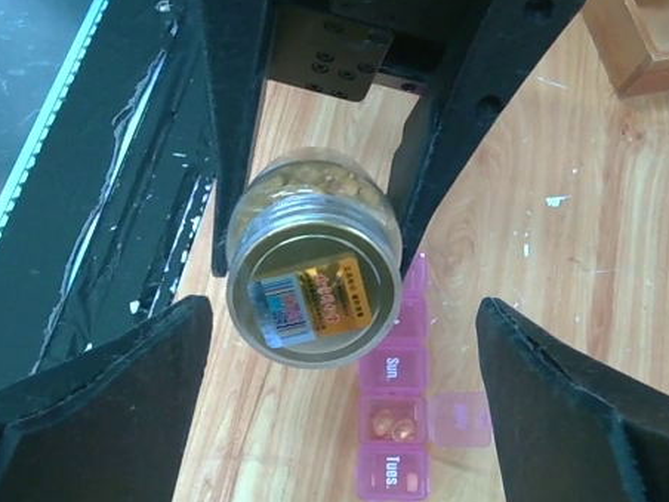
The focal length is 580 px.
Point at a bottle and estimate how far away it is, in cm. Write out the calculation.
Pixel: (314, 234)
Edges: (228, 258), (400, 258)
Size in pixels = 400 - 228 = 172 px
Actual size ≈ 3.9 cm
Depth = focal length * actual size / size in pixels = 580 * 3.9 / 172 = 13.2 cm
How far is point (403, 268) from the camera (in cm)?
19.2
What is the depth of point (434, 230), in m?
0.38
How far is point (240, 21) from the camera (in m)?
0.15
